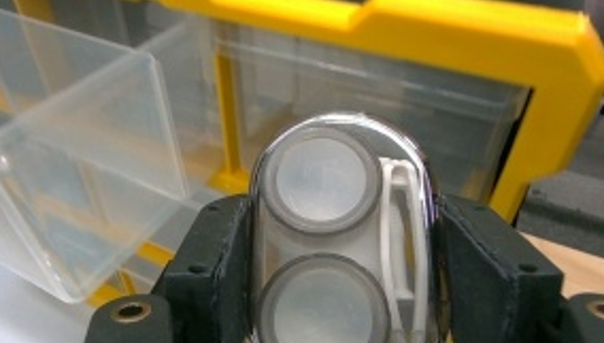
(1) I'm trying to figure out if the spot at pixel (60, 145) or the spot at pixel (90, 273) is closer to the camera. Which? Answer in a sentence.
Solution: The spot at pixel (60, 145) is closest.
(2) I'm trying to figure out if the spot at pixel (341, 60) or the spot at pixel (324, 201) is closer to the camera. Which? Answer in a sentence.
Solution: The spot at pixel (324, 201) is closest.
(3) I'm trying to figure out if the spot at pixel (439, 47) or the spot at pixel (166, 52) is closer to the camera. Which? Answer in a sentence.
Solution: The spot at pixel (439, 47) is closest.
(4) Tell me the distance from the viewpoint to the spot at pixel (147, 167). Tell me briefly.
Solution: 19.0 cm, roughly.
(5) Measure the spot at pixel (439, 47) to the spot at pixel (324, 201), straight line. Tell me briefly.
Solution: roughly 8.3 cm
